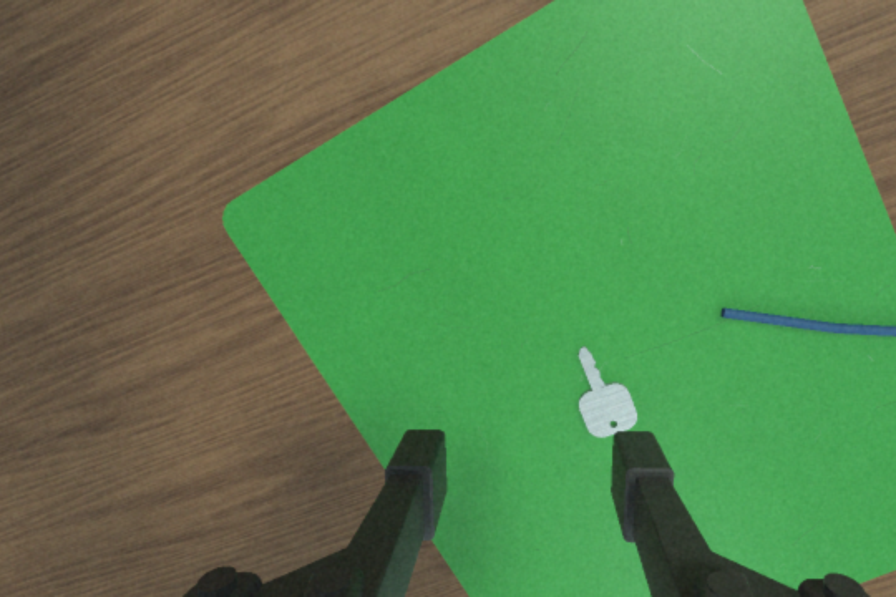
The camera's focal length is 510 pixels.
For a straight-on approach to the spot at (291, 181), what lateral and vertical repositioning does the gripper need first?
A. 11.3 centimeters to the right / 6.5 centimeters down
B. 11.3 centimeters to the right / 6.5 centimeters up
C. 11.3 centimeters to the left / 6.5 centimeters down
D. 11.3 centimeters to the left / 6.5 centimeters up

D

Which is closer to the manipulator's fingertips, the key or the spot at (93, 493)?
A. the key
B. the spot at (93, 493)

A

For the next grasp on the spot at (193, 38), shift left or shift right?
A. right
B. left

B

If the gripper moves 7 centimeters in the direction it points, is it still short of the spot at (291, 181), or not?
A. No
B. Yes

B

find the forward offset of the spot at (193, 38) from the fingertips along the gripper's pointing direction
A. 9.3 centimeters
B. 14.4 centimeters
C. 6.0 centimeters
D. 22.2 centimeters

B

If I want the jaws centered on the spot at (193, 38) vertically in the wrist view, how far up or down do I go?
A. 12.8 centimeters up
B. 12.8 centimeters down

A

